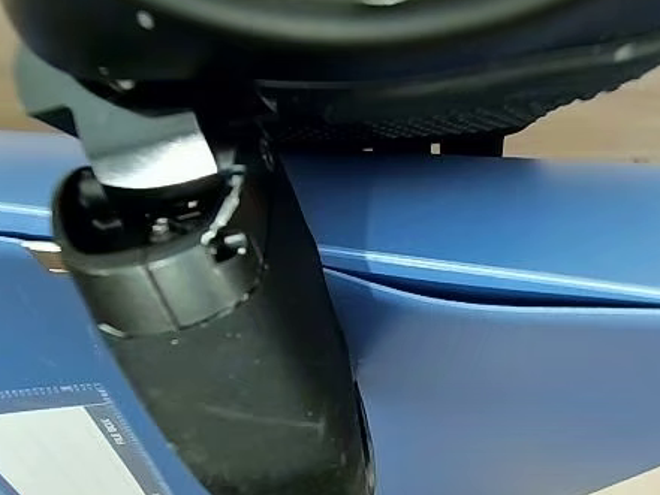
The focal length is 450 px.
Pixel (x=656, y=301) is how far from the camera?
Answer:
~7.0 centimeters.
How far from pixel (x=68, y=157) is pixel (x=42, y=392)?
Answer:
~6.0 centimeters.
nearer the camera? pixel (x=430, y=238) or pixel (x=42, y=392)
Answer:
Pixel (x=430, y=238).
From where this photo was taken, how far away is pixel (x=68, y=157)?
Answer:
~8.6 centimeters.
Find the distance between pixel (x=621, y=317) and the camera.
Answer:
~7.3 centimeters.
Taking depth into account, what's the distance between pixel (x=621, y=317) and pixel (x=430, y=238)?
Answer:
~3.5 centimeters.
